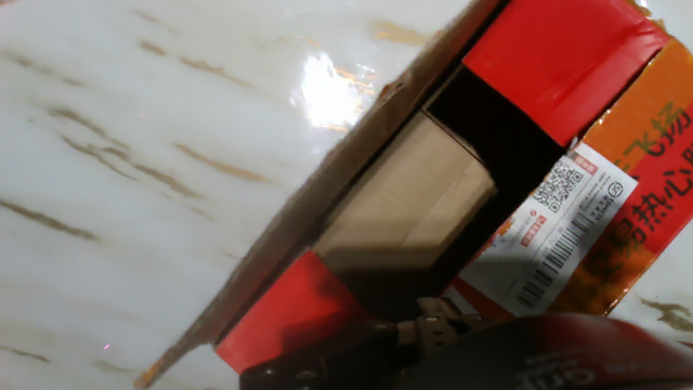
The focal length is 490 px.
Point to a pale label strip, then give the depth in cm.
x=552, y=234, 19.7 centimetres
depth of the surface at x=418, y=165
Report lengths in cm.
34.4 centimetres
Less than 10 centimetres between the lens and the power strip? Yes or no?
not visible
